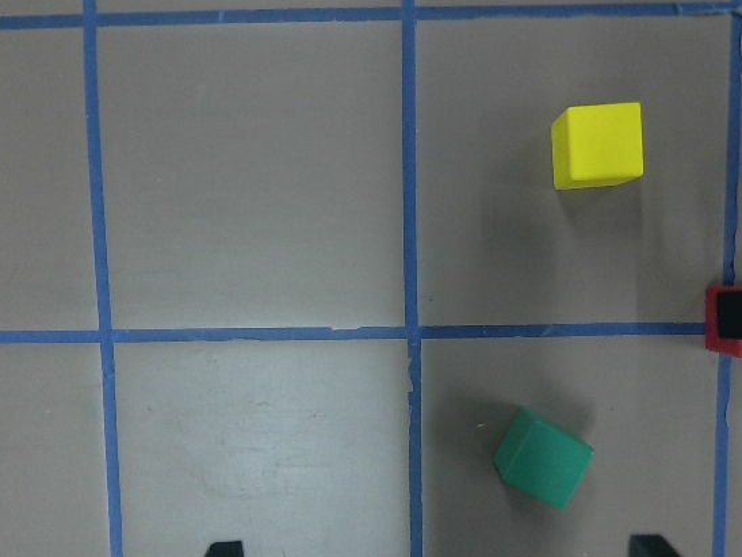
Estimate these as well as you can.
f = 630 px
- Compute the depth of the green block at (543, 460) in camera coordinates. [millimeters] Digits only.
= 436
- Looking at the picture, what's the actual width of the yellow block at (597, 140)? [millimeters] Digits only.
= 59
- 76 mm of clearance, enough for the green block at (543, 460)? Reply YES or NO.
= YES.
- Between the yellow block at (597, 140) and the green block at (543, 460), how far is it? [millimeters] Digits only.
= 220
